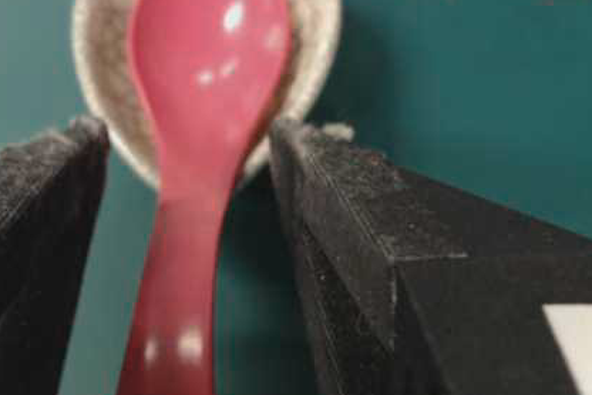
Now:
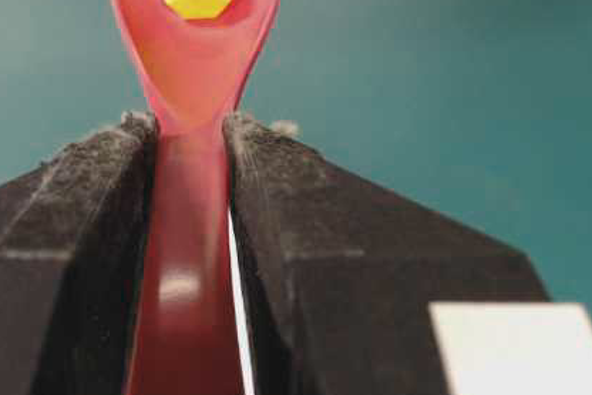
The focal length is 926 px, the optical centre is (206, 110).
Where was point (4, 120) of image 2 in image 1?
out of view
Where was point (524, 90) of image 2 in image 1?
out of view
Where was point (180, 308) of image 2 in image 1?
moved
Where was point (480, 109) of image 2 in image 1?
out of view
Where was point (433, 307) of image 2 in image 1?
on the gripper
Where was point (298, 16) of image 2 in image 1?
out of view
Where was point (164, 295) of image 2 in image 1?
moved
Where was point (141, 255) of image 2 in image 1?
on the gripper
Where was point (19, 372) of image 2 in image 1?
on the gripper
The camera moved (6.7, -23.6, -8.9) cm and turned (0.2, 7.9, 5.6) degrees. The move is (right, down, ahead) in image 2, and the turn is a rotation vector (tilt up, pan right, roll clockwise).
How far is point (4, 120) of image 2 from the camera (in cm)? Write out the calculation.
In image 1: out of view, so can't triangulate
Depth by eye ≈ 50.1 cm
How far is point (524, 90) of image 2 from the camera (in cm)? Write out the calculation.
In image 1: out of view, so can't triangulate
Depth by eye ≈ 50.4 cm
